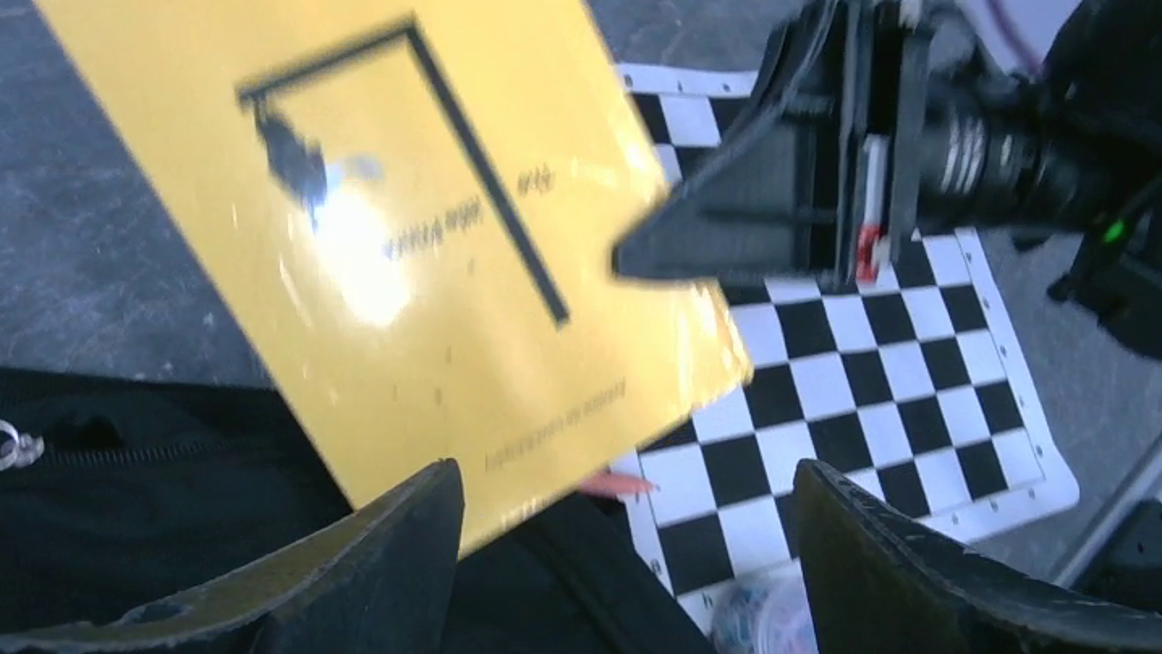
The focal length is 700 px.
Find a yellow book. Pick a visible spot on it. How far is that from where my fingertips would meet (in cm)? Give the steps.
Where the fingertips would meet: pixel (628, 478), depth ≈ 14.9 cm
Yellow book: pixel (395, 154), depth ≈ 22.4 cm
Ahead = object depth - fingertip depth = 22.4 - 14.9 = 7.5 cm
Right of the fingertips ≈ -7.6 cm
Down from the fingertips ≈ -9.4 cm
Total distance = √(ahead² + right² + down²) = √(7.5² + (-7.6)² + (-9.4)²) = 14.2 cm
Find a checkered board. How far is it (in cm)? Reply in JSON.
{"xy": [890, 392], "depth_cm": 44.8}
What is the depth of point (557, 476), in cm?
24.9
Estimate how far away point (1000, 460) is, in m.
0.470
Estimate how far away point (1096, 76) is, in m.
0.235
